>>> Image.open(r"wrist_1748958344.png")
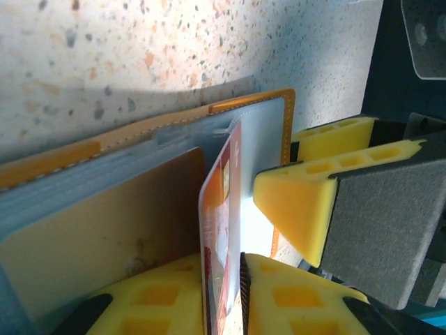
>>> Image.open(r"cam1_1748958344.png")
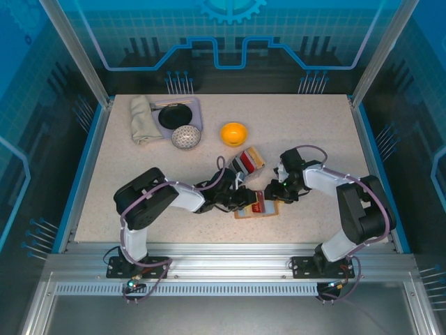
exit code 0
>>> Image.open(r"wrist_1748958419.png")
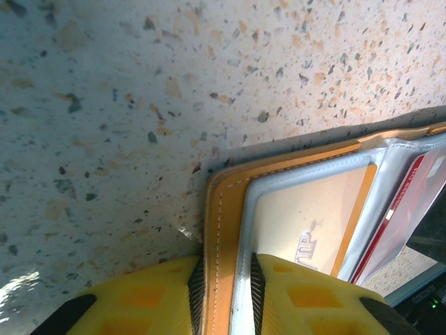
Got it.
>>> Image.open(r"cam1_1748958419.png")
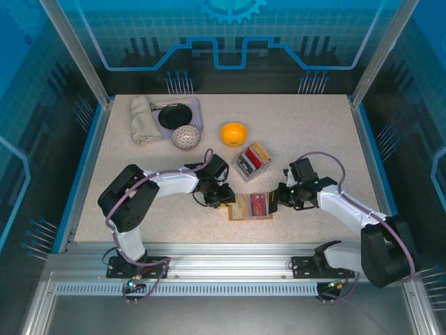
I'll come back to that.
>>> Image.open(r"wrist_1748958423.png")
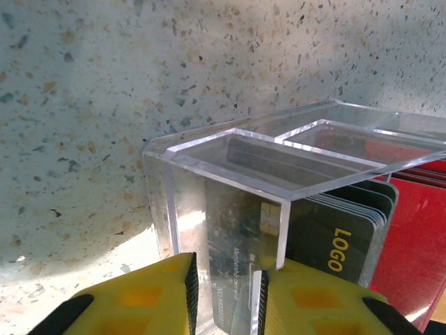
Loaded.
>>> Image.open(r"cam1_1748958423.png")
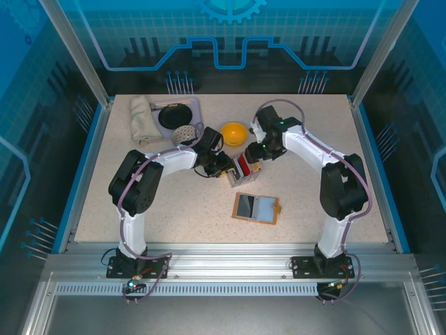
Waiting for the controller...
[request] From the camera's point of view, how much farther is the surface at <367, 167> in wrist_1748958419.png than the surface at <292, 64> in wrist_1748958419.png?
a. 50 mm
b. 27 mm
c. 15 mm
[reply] b.
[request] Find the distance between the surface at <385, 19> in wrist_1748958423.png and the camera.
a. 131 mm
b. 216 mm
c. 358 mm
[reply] a.
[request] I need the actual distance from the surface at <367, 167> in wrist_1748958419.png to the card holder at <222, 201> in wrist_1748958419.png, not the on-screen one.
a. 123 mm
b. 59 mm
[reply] b.
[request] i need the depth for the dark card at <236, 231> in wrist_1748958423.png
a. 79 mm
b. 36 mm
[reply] a.
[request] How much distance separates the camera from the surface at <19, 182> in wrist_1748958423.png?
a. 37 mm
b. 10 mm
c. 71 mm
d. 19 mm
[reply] c.
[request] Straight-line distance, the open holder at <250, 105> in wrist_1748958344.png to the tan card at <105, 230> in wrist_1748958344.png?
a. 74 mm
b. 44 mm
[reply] a.
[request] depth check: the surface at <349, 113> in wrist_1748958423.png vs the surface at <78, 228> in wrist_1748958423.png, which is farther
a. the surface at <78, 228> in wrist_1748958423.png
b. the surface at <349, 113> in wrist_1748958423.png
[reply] b.
